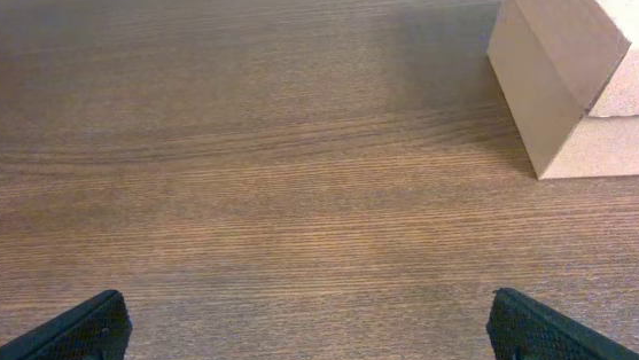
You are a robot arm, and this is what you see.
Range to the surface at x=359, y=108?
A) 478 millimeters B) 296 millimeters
B
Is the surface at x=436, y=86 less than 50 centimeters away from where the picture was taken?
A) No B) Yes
B
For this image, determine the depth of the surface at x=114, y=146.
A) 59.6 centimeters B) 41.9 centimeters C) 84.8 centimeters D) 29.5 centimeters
D
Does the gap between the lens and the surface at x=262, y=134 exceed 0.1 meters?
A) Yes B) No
A
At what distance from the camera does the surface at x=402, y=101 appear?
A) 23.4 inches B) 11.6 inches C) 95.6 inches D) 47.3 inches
B
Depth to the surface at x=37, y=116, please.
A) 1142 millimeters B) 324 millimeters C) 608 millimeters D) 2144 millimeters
B
